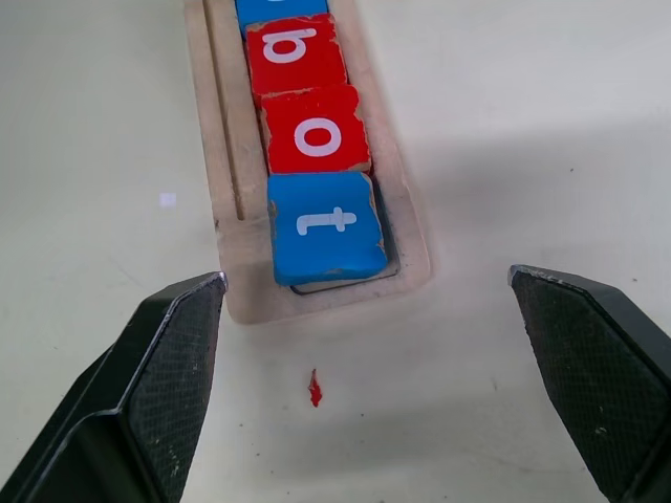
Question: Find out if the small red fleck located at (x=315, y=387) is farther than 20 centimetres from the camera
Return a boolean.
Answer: False

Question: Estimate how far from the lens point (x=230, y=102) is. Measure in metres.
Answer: Around 0.146 metres.

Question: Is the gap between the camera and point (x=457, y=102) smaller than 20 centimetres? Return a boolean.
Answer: True

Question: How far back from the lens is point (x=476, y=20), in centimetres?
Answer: About 16.3 centimetres from the camera.

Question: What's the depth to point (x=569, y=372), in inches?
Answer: 3.1 inches.

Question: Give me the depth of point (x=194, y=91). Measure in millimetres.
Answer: Looks like 154 millimetres.

